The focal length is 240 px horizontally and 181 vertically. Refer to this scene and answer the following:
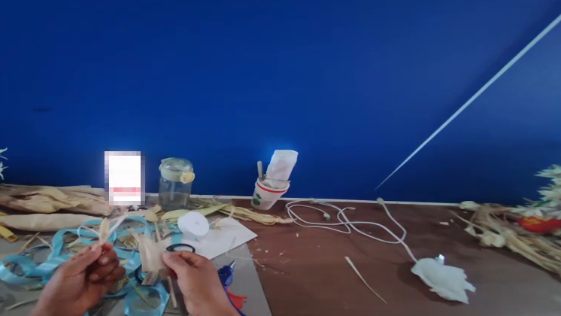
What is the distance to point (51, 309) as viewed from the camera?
165mm

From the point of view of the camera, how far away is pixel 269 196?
565mm

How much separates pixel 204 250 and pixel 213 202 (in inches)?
6.40

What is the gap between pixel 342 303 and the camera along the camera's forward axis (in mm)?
400

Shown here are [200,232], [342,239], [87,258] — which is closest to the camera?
[87,258]

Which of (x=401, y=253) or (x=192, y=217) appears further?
(x=401, y=253)

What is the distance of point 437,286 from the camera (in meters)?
0.51

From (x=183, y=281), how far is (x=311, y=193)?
1.747ft

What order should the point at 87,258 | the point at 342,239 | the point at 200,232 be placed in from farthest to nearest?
the point at 342,239 → the point at 200,232 → the point at 87,258

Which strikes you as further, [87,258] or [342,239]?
[342,239]

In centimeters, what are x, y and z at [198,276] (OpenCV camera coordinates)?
(-8.8, 18.2, 24.2)

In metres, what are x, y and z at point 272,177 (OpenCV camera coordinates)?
(-0.015, 0.056, 0.553)

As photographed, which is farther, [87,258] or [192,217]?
[192,217]

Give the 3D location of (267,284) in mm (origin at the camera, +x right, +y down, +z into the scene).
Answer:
(-13, 284, 383)

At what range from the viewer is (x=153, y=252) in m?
0.27

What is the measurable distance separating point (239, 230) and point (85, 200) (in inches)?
13.03

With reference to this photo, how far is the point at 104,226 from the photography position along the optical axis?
262mm

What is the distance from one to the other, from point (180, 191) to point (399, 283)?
477 mm

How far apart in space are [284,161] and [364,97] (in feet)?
1.17

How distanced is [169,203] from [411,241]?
57.0 cm

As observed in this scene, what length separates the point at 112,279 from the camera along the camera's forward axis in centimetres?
23.4

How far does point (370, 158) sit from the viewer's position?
0.74 metres

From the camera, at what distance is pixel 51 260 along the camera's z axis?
0.826ft
